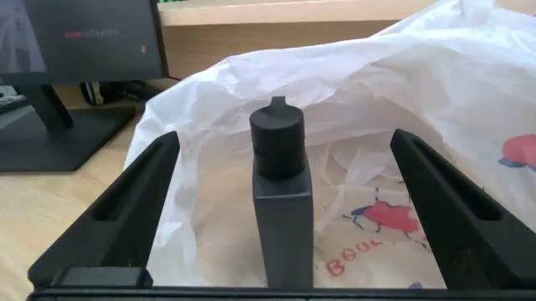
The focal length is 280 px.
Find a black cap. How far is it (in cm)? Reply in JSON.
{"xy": [276, 120], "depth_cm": 14.8}
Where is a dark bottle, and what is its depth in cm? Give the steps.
Location: (281, 172)
Endpoints: (254, 195), (311, 191)
Size in pixels = sqrt((311 - 254)**2 + (195 - 191)**2) = 57 px
Actual size ~ 3.2 cm
Distance = focal length * actual size / size in pixels = 280 * 3.2 / 57 = 15.7 cm
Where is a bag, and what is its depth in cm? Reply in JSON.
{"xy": [434, 79], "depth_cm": 17.7}
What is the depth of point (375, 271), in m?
0.205
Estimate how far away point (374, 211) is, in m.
0.257
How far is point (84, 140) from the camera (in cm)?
40.8
